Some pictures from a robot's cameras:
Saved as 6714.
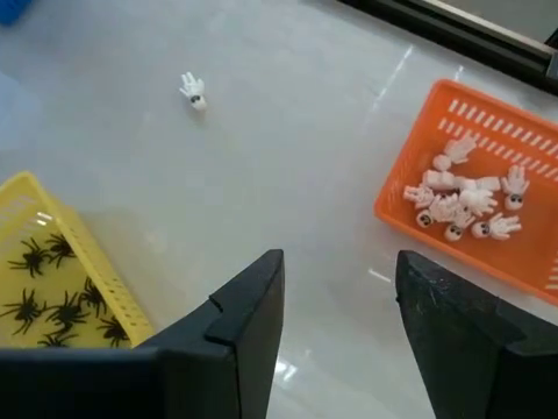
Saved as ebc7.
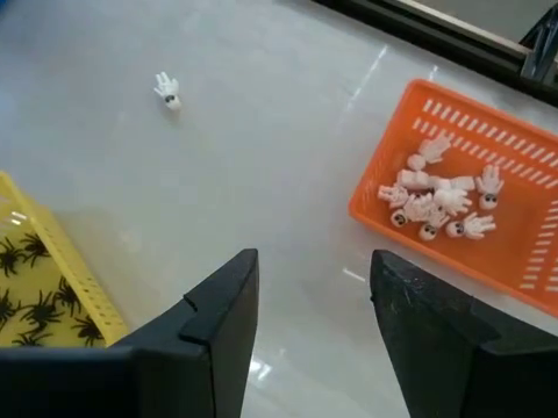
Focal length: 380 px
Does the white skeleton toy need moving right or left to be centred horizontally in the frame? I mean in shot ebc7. right
